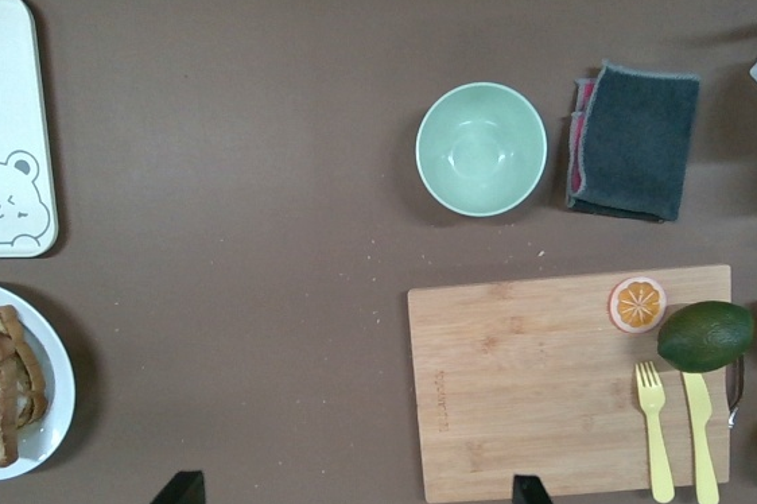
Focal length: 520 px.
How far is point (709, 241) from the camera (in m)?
0.53
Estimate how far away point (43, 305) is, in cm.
57.4
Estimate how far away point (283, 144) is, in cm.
53.7
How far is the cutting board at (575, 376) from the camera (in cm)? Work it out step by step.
Real span ~ 23.7 cm
Edge pixels: (568, 277), (585, 492)
Span in pixels = sqrt((585 - 568)**2 + (492 - 277)**2) = 216 px
Distance = focal length * real span / span in pixels = 520 * 23.7 / 216 = 57.1 cm
